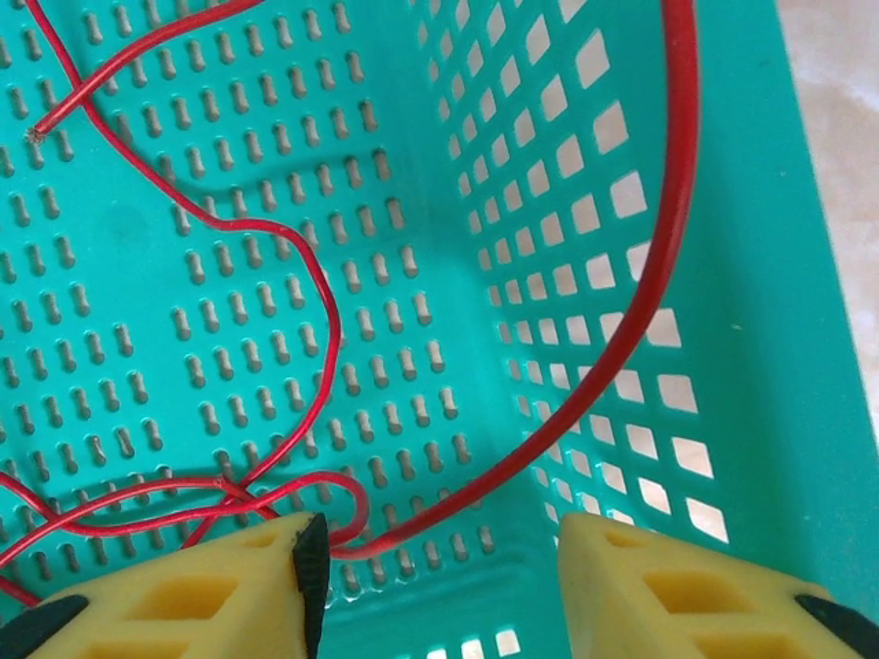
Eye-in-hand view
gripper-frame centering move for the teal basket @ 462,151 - Right: 1 centimeter, up: 5 centimeters.
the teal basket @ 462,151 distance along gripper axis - 8 centimeters.
